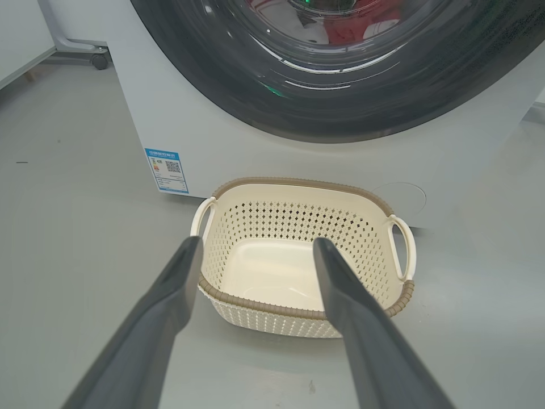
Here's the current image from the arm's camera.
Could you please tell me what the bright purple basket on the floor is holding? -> The basket is cream, not purple, and it's empty.
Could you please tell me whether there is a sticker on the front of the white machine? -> Yes, there is a sticker on its front.
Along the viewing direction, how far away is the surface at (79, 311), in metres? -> About 0.437 m.
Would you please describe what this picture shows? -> A gripper's two dark fingers reach toward a basket with handles on a grey floor, in front of a white front-loading washing machine.
